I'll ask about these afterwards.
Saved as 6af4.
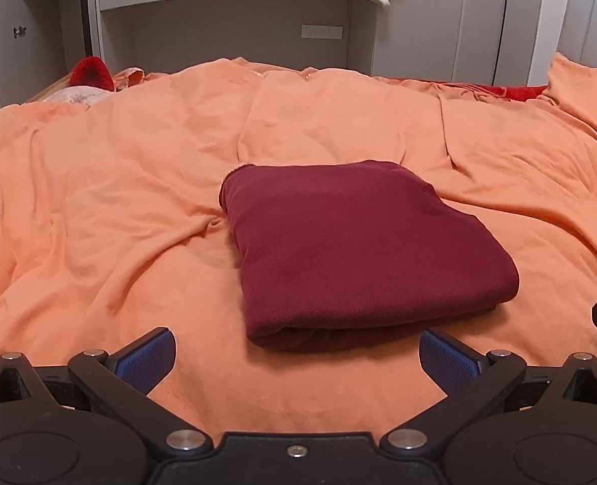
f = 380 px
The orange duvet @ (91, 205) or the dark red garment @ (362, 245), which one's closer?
dark red garment

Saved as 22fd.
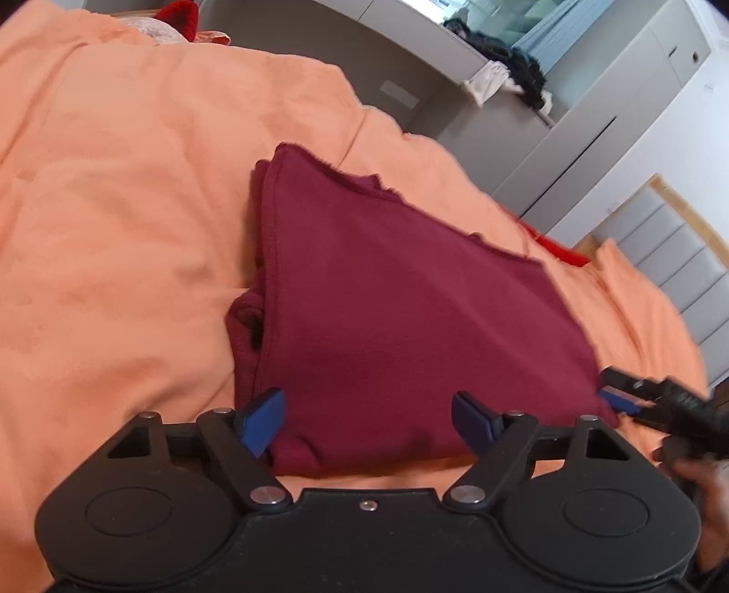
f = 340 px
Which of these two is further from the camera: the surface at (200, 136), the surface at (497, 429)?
surface at (200, 136)

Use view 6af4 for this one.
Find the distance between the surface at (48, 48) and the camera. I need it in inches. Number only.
69.2

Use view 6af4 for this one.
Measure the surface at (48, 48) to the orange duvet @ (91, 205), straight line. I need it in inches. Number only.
88.1

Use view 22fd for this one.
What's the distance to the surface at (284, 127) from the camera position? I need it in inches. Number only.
12.0

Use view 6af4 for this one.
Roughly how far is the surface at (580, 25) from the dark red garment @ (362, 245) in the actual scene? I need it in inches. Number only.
68.0

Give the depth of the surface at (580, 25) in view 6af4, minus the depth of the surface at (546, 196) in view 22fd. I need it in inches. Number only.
-29.5

